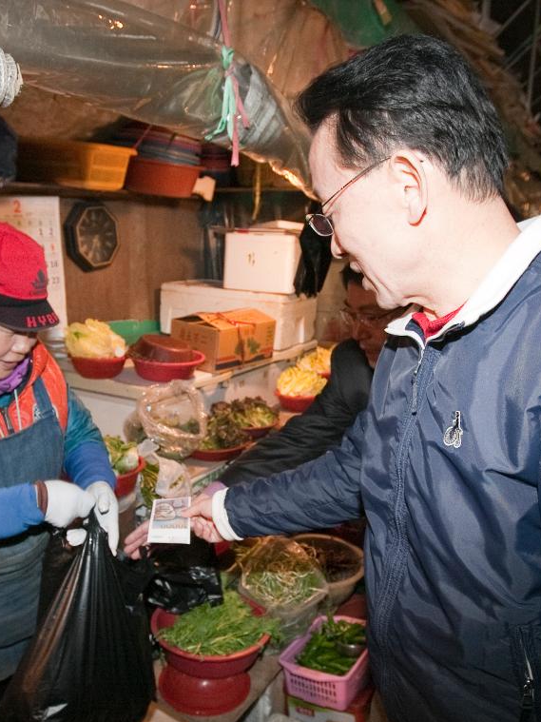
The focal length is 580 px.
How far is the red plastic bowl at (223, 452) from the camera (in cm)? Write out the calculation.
Edge pixels: (191, 454), (247, 448)
Actual span ≈ 34.0 cm
Span in the image = √((247 − 191)² + (454 − 448)²) = 56 px
Depth = focal length × actual span / span in the image = 580 × 34.0 / 56 = 352.1 cm
